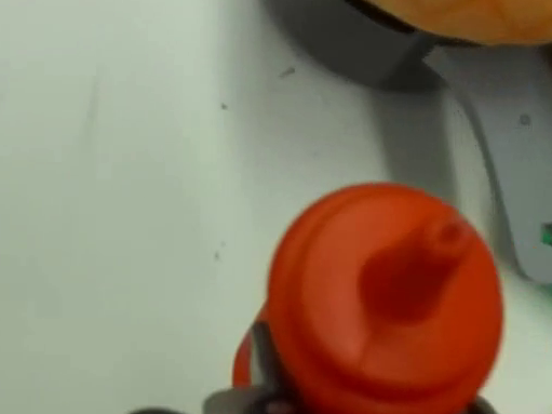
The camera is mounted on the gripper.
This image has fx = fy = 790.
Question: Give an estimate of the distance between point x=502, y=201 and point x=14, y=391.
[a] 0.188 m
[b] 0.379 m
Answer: a

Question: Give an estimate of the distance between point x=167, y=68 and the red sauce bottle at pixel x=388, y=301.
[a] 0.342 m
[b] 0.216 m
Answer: b

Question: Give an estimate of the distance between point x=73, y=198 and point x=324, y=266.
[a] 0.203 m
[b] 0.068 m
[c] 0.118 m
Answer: a

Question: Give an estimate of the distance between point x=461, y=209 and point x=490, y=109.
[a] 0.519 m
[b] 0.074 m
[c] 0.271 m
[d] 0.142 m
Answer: b

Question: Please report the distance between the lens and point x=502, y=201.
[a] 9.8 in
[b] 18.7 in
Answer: a

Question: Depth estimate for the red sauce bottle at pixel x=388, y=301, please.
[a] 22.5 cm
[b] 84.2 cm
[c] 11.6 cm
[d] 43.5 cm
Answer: c

